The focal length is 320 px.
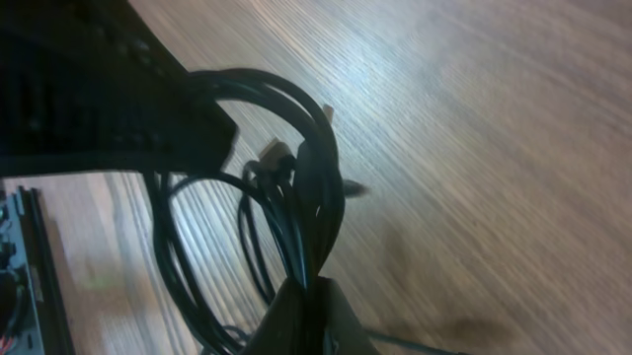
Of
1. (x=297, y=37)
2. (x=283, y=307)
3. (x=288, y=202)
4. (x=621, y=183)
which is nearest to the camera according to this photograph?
(x=283, y=307)

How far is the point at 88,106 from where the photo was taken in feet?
0.246

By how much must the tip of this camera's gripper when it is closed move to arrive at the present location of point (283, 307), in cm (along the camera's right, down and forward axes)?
(-0.6, -0.5, -2.3)

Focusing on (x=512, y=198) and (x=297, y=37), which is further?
(x=297, y=37)

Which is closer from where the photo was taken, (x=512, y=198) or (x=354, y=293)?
(x=512, y=198)

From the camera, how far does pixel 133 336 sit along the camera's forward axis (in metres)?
0.286

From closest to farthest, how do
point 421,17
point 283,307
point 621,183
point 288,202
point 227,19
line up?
point 283,307
point 288,202
point 621,183
point 421,17
point 227,19

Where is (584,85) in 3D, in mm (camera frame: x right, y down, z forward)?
(165, -56, 192)

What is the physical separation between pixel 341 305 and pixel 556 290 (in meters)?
0.165

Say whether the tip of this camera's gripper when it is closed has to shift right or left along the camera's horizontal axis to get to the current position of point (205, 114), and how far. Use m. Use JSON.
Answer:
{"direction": "left", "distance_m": 0.030}

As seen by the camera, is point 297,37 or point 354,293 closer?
point 354,293

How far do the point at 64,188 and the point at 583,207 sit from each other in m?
0.499

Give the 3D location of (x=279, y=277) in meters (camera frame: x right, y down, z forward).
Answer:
(-0.025, 0.077, 0.243)

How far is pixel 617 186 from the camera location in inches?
6.88

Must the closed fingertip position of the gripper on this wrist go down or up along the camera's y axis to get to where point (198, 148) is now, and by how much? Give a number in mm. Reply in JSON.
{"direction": "up", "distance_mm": 43}

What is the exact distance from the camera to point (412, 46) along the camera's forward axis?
245 millimetres

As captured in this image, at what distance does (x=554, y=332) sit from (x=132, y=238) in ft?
1.126

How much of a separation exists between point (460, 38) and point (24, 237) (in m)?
0.474

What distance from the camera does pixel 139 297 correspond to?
295 millimetres

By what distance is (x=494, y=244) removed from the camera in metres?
0.192

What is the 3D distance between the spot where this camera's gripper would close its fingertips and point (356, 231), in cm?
13.6

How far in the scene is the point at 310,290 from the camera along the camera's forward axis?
0.087 meters

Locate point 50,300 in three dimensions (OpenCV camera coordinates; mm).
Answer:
(-271, 128, 328)

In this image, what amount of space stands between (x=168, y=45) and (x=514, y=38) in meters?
0.347

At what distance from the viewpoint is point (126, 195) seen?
336 mm

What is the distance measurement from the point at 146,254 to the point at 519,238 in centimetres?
30.6

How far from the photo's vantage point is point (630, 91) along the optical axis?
183 millimetres
